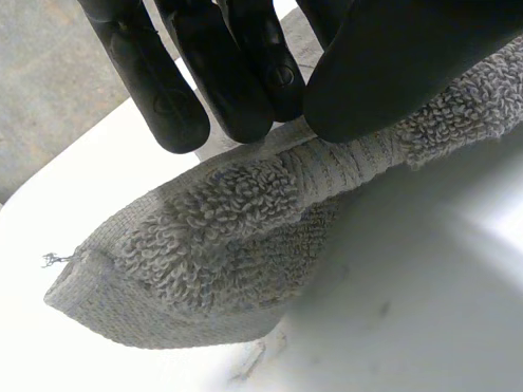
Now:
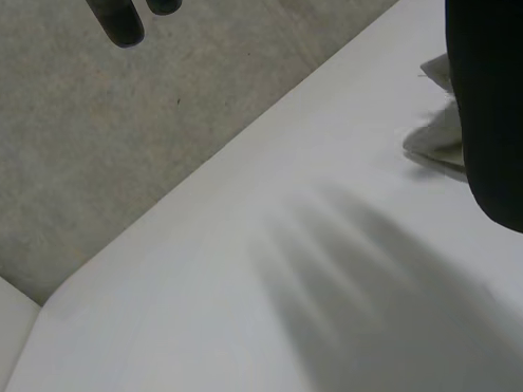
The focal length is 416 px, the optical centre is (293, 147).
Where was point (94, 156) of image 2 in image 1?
[53, 52]
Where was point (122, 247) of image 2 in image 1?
[86, 143]
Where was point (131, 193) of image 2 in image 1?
[93, 93]
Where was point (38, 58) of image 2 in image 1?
out of view
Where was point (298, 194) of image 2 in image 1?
hidden
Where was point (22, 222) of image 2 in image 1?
out of view
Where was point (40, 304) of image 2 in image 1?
[1, 203]
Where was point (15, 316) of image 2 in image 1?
out of view
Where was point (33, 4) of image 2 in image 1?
out of view
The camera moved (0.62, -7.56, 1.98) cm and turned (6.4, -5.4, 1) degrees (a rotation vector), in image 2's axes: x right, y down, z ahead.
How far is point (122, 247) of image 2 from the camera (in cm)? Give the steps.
Match in image 1: (86, 143)
Lens distortion: small
Without the rotation = (86, 143) rotated by (-6.4, 5.4, -1) degrees = (132, 192)
Shift in y = 192 - 247 = -55 px
Pixels from centre = 192 - 147 = 45 px
Depth = (focal length · move down - pixels from centre · move ahead) / shift = (416 · (-7.56) - 45 · 1.98) / (-55) = (-3144.96 - 89.1) / (-55) = -3234.06 / (-55) = 58.8 cm
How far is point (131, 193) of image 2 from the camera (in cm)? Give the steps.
Match in image 1: (93, 93)
Lens distortion: small
Without the rotation = (93, 93) rotated by (-6.4, 5.4, -1) degrees = (140, 144)
Shift in y = 144 - 193 = -49 px
Pixels from centre = 144 - 147 = -3 px
Depth = (focal length · move down - pixels from centre · move ahead) / shift = (416 · (-7.56) - (-3) · 1.98) / (-49) = (-3144.96 - (-5.94)) / (-49) = -3139.02 / (-49) = 64.1 cm
